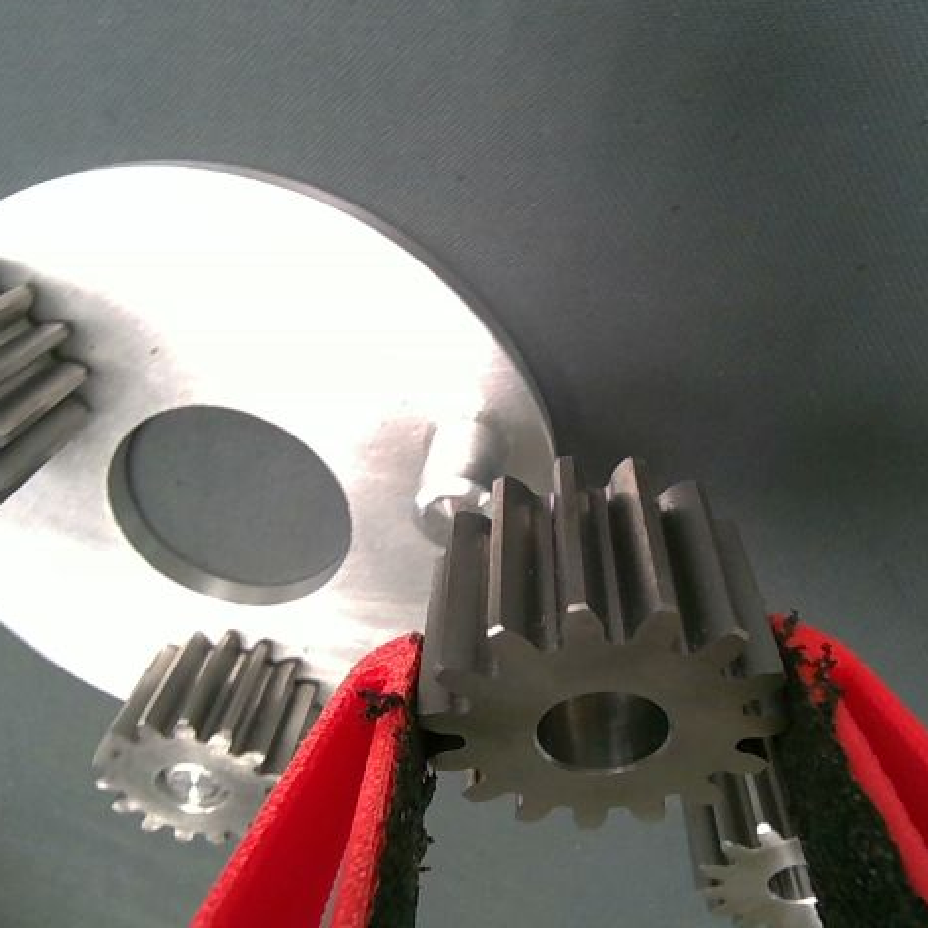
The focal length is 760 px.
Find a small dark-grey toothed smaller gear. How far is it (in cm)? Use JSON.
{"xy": [215, 720], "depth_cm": 15.9}
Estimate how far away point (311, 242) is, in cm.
12.9
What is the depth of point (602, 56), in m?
0.121
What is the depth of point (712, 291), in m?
0.139
